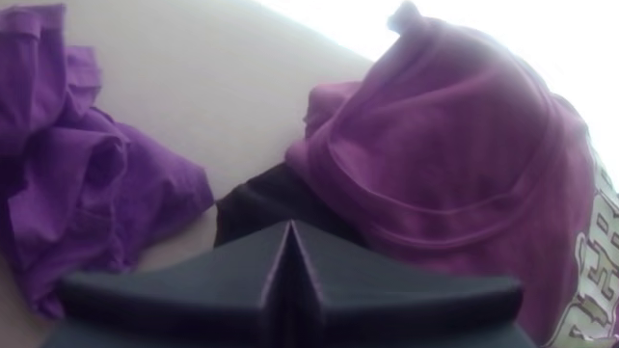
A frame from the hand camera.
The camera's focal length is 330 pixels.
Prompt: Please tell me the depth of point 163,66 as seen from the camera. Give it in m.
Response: About 0.332 metres.

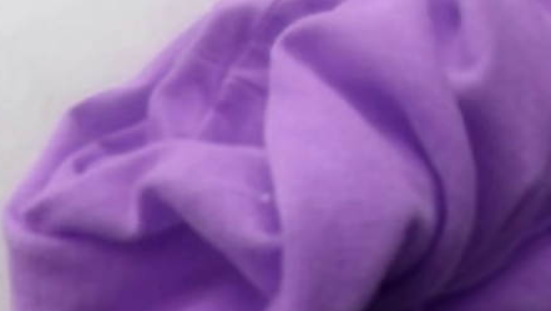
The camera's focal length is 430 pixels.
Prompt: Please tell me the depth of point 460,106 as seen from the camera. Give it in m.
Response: About 0.079 metres.

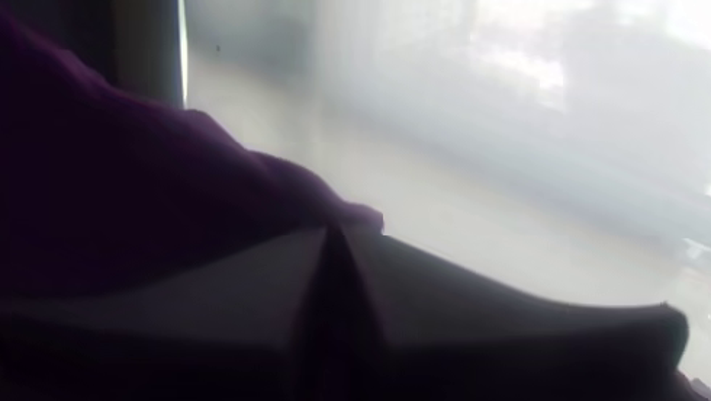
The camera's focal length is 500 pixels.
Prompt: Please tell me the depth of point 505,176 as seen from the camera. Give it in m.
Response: About 0.893 metres.

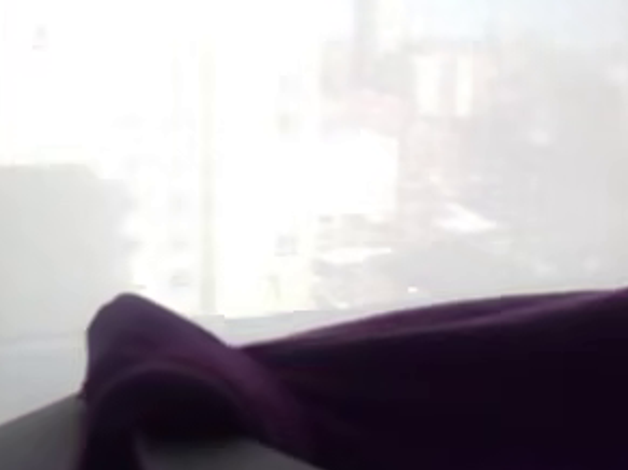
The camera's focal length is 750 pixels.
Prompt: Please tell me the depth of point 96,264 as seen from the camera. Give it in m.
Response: About 0.866 metres.

